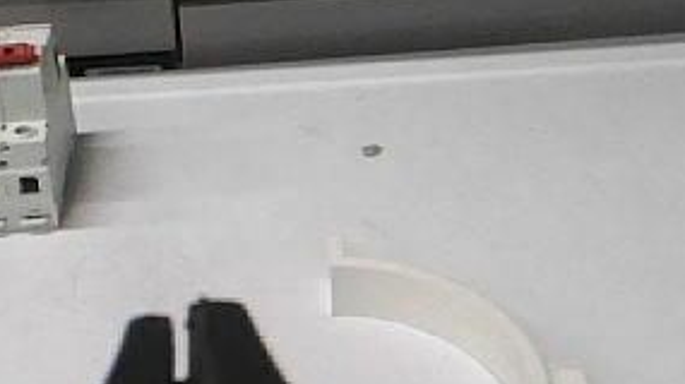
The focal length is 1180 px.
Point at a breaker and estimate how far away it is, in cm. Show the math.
Pixel: (8, 70)
Endpoints: (11, 27), (19, 231)
Span in the image = sqrt((19 - 11)^2 + (231 - 27)^2) = 204 px
Actual span ≈ 8.3 cm
Depth = focal length * actual span / span in the image = 1180 * 8.3 / 204 = 48.0 cm
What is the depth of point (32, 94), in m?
0.466
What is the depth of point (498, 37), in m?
0.587
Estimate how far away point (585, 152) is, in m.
0.494
